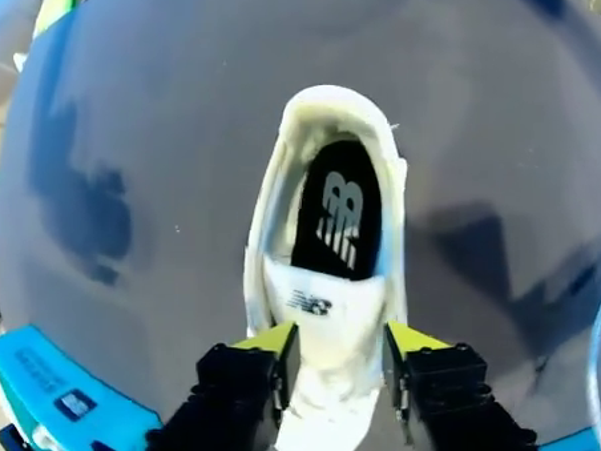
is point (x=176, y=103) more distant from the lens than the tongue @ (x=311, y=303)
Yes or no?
Yes.
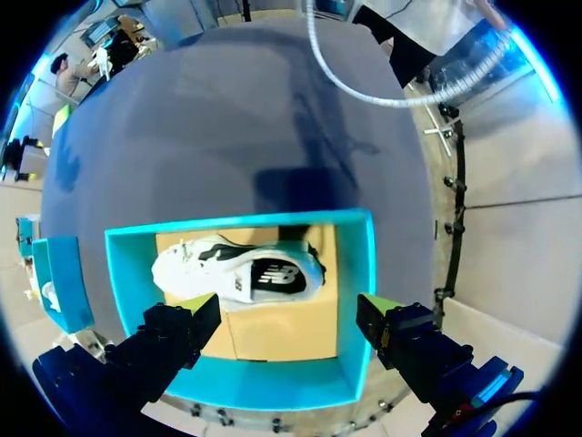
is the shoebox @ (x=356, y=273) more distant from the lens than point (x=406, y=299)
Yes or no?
No.
